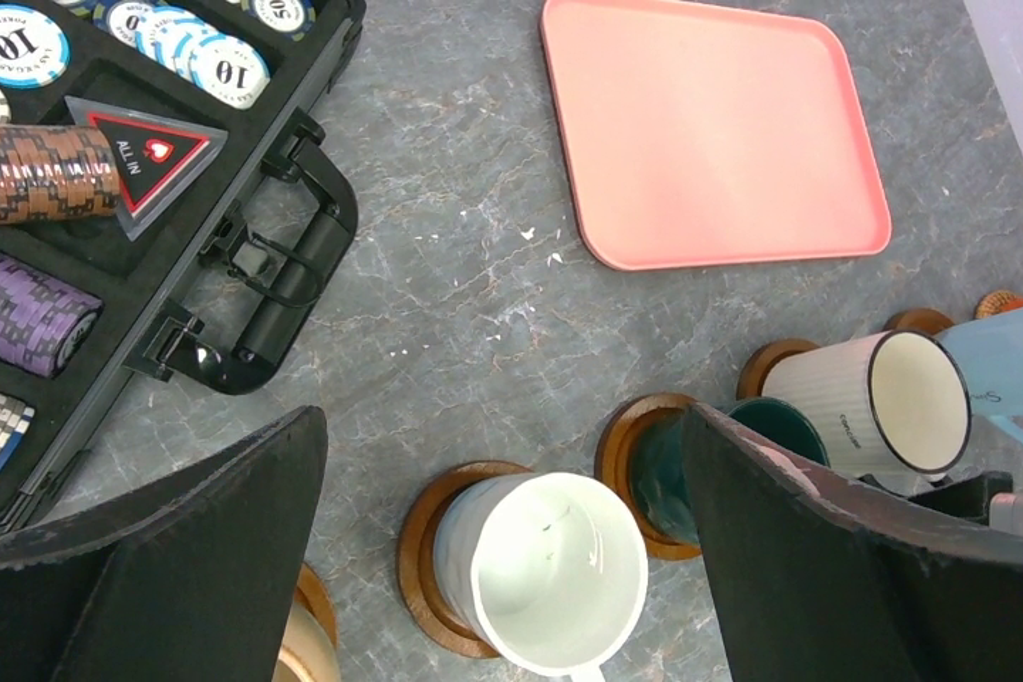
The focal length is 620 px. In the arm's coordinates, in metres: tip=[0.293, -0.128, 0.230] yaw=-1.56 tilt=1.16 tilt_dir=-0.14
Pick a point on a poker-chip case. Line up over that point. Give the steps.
Poker-chip case: pixel (145, 340)
Where the gripper would land: (374, 468)
Error right in the picture ≈ -0.113 m
Error up in the picture ≈ 0.052 m
Picture right, in the arm's axes = (cos(yaw), sin(yaw)) = (cos(-1.56), sin(-1.56)) = (0.011, -1.000)
Picture up, in the arm's axes = (-sin(yaw), cos(yaw)) = (1.000, 0.011)
Move = error right × picture right + error up × picture up = -0.113 × (0.011, -1.000) + 0.052 × (1.000, 0.011) = (0.051, 0.114) m
New position = tip + move = (0.293, -0.128) + (0.051, 0.114) = (0.344, -0.014) m
Distance to move = √(0.051² + 0.114²) = 0.125 m
Lined up before the move (within 0.02 m)? 0.125 ≥ 0.02, so no
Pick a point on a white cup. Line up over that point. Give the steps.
White cup: pixel (542, 567)
Where the gripper would land: (374, 468)
Error right in the picture ≈ 0.098 m
Error up in the picture ≈ -0.056 m
Picture right, in the arm's axes = (cos(yaw), sin(yaw)) = (cos(-1.56), sin(-1.56)) = (0.011, -1.000)
Picture up, in the arm's axes = (-sin(yaw), cos(yaw)) = (1.000, 0.011)
Move = error right × picture right + error up × picture up = 0.098 × (0.011, -1.000) + (-0.056) × (1.000, 0.011) = (-0.055, -0.099) m
New position = tip + move = (0.293, -0.128) + (-0.055, -0.099) = (0.238, -0.227) m
Distance to move = √((-0.055)² + (-0.099)²) = 0.113 m
Lined up before the move (within 0.02 m)? 0.113 ≥ 0.02, so no
